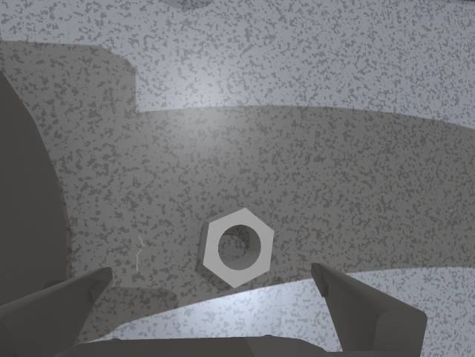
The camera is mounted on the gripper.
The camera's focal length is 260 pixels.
* **the nut distance from fingertips:** 1.0 inches
* **TCP lateral offset to the spot at pixel (254,39):** Right: 0.9 inches
* **the spot at pixel (119,1) offset left or right of the gripper:** Left: 1.9 inches
* **sideways and up-down gripper shift to the spot at pixel (177,335):** Left: 0.7 inches, down: 1.6 inches
* **the spot at pixel (177,335) observed depth:** 4.9 inches
* **gripper advance to level with the spot at pixel (119,1):** 2.1 inches
